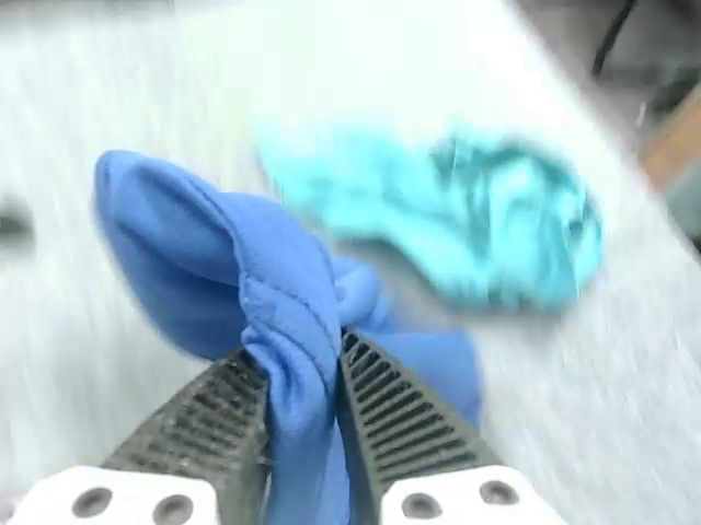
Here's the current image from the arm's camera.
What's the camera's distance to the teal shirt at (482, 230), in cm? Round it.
39 centimetres
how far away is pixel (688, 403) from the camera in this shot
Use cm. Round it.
38 centimetres
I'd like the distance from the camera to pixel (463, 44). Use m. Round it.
0.56 metres
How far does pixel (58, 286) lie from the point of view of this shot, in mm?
373 millimetres
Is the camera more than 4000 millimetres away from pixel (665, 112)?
no
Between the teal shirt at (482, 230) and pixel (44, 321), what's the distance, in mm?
333 millimetres
